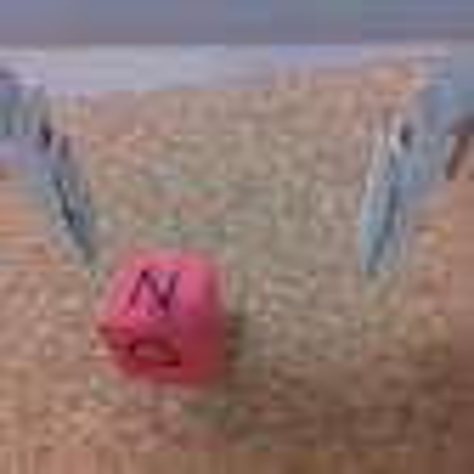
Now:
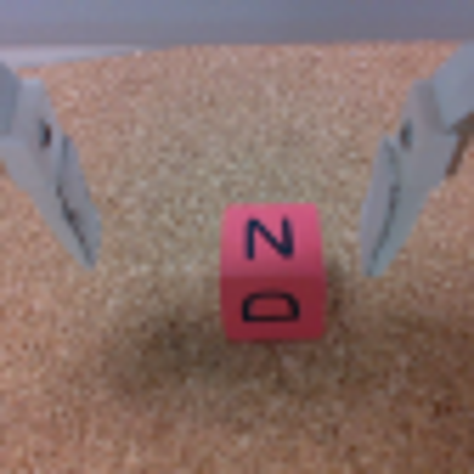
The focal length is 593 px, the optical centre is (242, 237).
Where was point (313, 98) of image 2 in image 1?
[284, 142]
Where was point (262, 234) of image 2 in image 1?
[150, 285]
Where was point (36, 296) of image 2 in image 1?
out of view
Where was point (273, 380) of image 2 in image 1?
[152, 421]
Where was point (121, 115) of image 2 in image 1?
[108, 154]
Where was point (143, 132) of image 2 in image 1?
[122, 171]
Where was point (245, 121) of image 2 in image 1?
[214, 163]
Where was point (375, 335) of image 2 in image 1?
[256, 387]
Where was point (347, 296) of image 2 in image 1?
[245, 345]
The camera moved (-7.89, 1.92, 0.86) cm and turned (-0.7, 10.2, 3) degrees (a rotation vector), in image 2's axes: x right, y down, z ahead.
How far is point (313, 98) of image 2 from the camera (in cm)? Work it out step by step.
Same point in image 1: (284, 142)
Lens distortion: small
Corrected for the turn = (284, 142) rotated by (0.7, -10.2, -3) degrees = (173, 135)
Shift in x = 173 - 313 = -140 px
Pixels from centre = 173 - 242 = -69 px
Depth = (focal length * move right - pixels from centre * move ahead) / shift = (593 * (-7.89) - (-69) * 0.86) / (-140) = (-4678.77 - (-59.34)) / (-140) = -4619.43 / (-140) = 33.0 cm
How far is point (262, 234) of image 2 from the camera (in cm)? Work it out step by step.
Same point in image 1: (150, 285)
Lens distortion: small
Corrected for the turn = (150, 285) rotated by (0.7, -10.2, -3) degrees = (40, 287)
Shift in x = 40 - 262 = -222 px
Pixels from centre = 40 - 242 = -202 px
Depth = (focal length * move right - pixels from centre * move ahead) / shift = (593 * (-7.89) - (-202) * 0.86) / (-222) = (-4678.77 - (-173.72)) / (-222) = -4505.05 / (-222) = 20.3 cm
